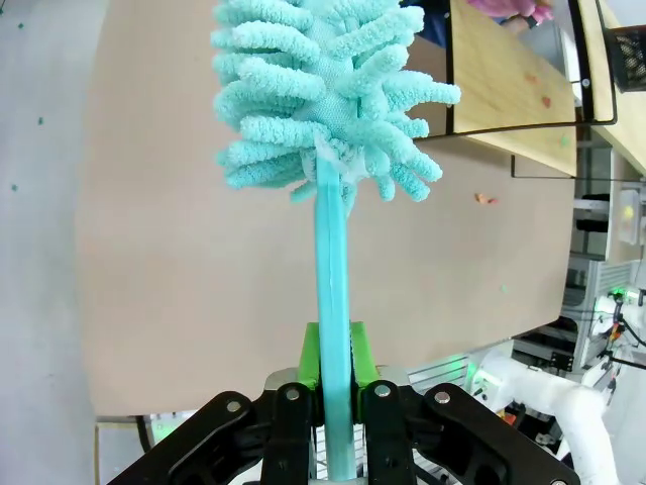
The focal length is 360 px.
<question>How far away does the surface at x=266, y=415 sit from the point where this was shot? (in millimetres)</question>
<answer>~98 mm.</answer>
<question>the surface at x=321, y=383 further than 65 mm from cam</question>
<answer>Yes.</answer>
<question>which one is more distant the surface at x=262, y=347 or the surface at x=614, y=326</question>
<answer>The surface at x=614, y=326.</answer>
